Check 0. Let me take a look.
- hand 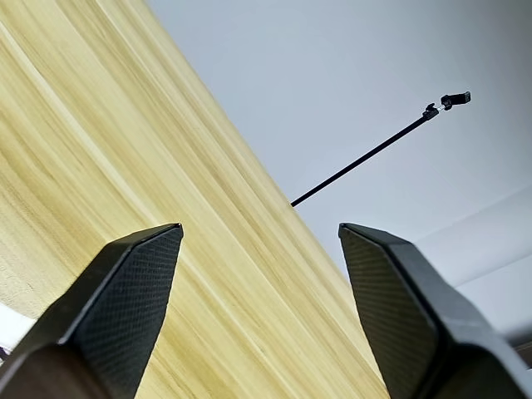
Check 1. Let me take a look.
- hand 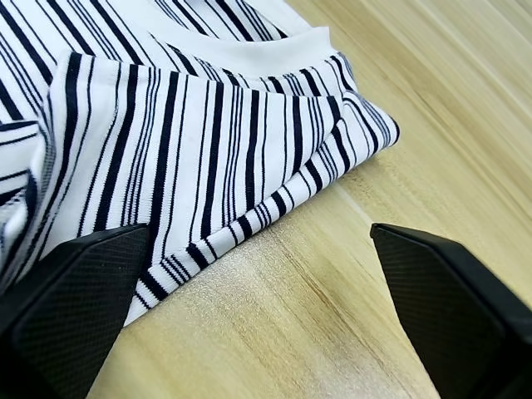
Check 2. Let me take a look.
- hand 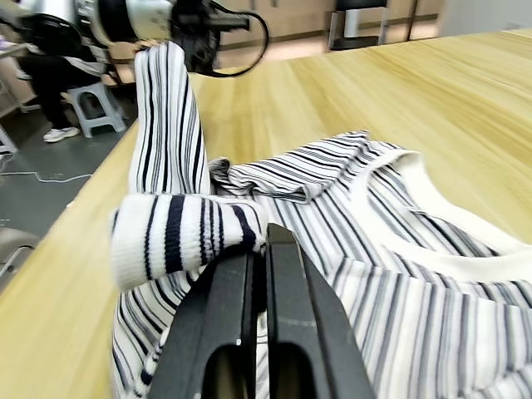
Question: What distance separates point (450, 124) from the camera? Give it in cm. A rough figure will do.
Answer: 33 centimetres

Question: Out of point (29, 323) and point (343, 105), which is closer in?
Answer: point (29, 323)

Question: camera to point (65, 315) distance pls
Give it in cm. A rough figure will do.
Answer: 18 centimetres

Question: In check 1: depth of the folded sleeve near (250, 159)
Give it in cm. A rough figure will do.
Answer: 12 centimetres

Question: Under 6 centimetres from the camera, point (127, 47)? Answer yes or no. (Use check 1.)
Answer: no

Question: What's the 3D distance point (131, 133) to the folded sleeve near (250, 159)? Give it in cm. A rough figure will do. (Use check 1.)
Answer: 5 centimetres

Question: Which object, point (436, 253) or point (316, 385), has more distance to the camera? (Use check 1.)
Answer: point (316, 385)

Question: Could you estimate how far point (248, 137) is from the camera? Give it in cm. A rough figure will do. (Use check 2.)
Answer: 37 centimetres

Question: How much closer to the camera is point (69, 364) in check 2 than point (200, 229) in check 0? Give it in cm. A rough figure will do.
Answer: 21 centimetres

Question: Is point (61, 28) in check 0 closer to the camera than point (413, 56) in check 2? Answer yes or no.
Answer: yes

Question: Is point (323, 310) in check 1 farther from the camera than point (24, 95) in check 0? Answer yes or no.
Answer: no

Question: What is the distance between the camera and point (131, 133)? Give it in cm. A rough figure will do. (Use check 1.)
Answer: 10 centimetres

